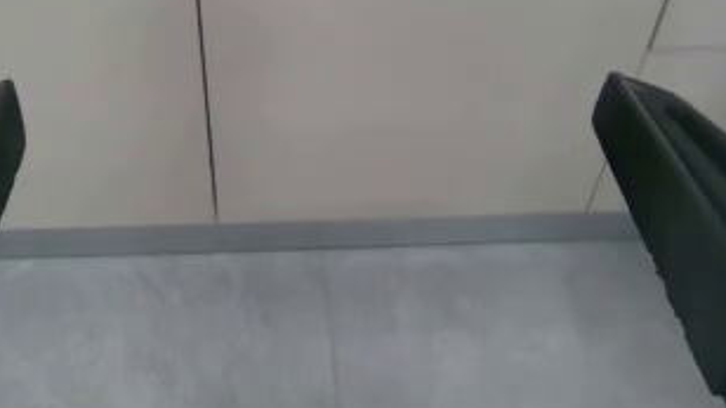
The point at (x=185, y=373) lies at roughly 0.840 m from the camera.
The range from the camera to the point at (x=64, y=29) is 0.624 m.
A straight line from the point at (x=420, y=307) to the point at (x=64, y=29) would be 0.516 m long.
